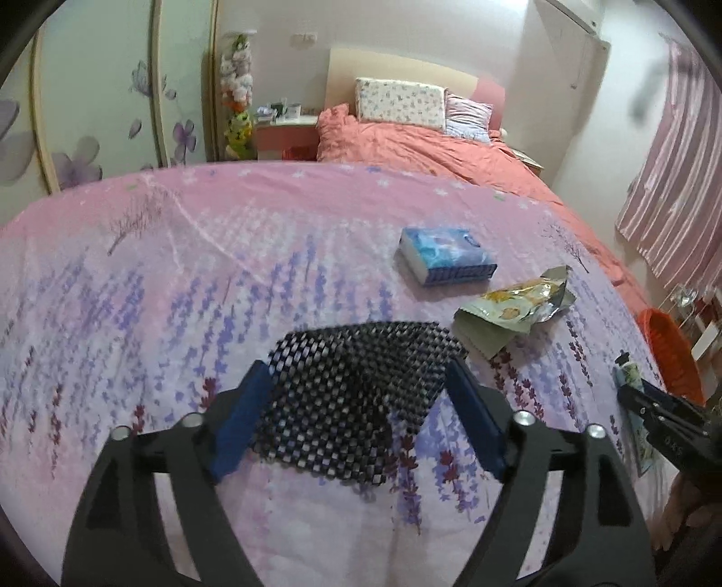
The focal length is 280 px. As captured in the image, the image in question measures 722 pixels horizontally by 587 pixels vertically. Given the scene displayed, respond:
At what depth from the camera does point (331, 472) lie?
0.111m

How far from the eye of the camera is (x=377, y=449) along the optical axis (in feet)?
0.395

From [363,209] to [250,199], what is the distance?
121mm

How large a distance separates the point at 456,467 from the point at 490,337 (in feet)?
0.313

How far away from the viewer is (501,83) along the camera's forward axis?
1.607 metres

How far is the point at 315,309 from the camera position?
0.179m

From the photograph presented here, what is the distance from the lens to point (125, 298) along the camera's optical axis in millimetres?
157

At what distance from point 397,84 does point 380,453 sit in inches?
81.44

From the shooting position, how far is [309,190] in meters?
0.290

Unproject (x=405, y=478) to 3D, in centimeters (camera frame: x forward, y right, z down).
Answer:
(11.3, 2.3, 9.0)

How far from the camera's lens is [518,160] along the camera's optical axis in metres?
1.602

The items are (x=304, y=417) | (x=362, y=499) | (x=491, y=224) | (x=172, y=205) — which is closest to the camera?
(x=362, y=499)

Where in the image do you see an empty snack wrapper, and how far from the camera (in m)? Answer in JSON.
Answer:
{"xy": [514, 312], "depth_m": 0.169}

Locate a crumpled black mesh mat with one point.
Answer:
(357,397)

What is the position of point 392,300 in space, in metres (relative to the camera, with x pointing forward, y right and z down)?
(0.193, 0.023, 0.004)

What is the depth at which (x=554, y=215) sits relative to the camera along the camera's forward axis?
1.262 ft

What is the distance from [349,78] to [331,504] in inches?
83.98

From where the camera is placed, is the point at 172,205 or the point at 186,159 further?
the point at 186,159

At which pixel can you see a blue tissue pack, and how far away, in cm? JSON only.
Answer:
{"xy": [444, 259], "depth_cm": 19.9}

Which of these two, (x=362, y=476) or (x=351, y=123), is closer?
(x=362, y=476)
